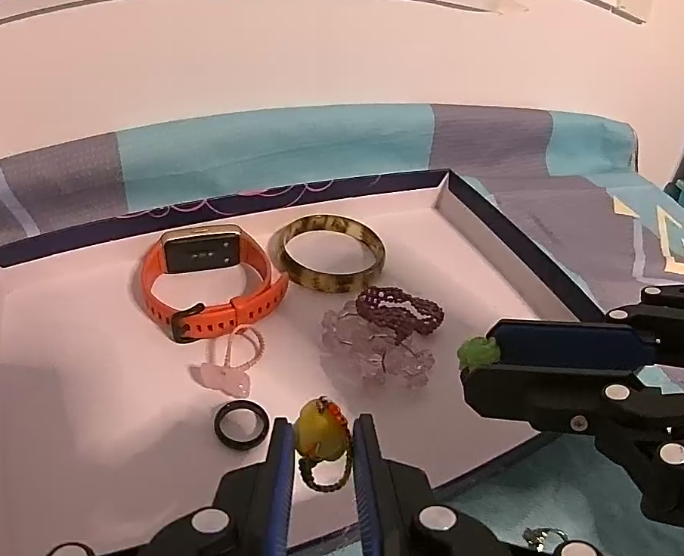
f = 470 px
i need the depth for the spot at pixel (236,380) That's 7.5 inches.
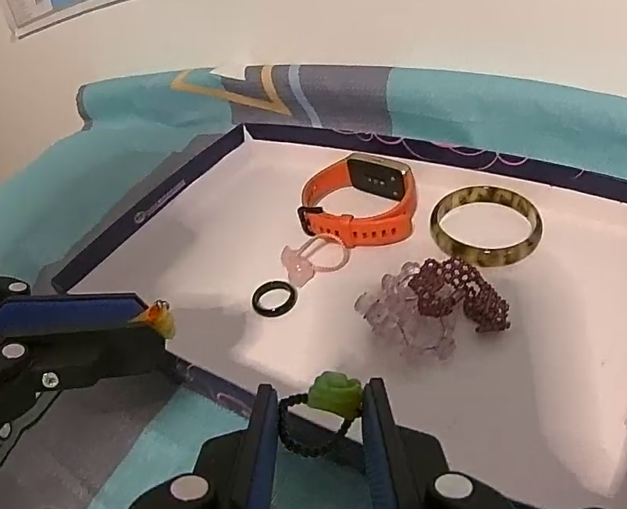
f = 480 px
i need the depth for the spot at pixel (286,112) That's 16.4 inches.
